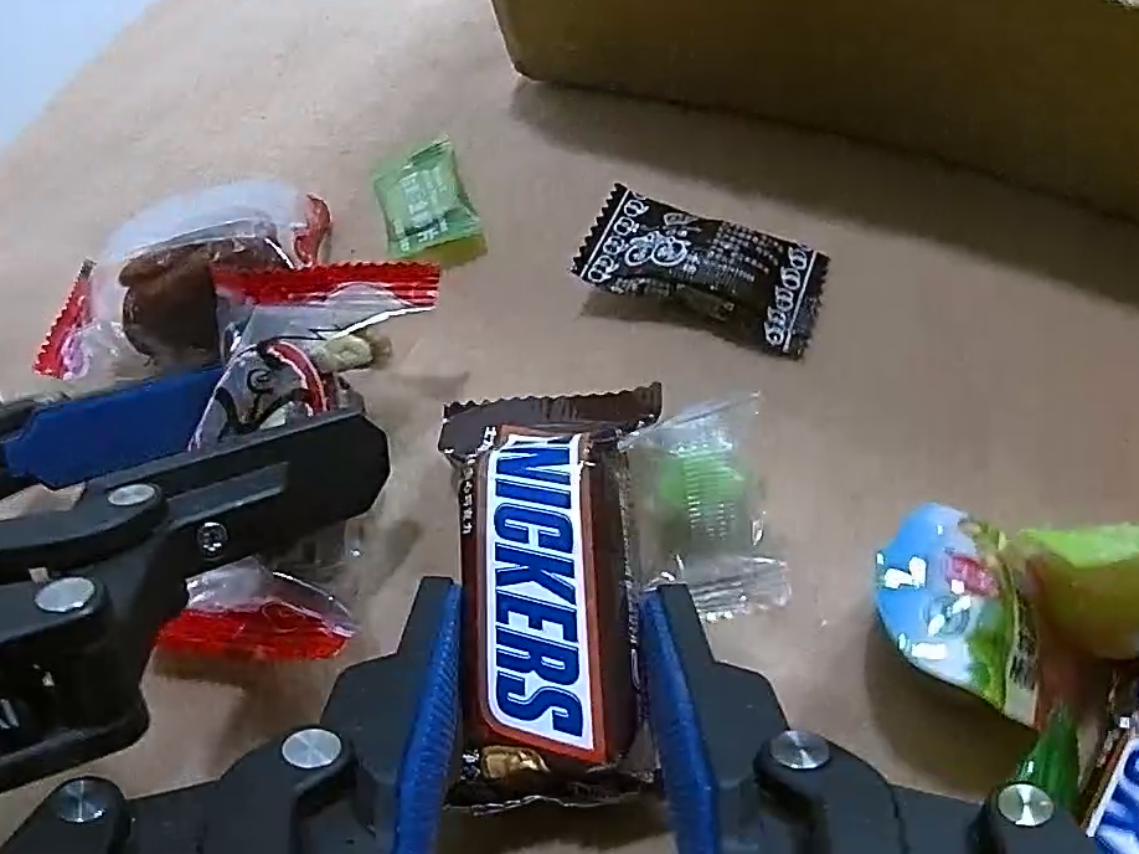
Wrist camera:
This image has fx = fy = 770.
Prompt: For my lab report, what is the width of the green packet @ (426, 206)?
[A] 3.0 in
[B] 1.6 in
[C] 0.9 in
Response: [C]

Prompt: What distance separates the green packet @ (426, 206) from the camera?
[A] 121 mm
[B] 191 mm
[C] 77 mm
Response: [B]

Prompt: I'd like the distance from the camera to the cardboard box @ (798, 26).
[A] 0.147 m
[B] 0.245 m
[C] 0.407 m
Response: [A]

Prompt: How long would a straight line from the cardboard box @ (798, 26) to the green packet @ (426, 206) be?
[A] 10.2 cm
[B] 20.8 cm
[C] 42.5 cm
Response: [A]

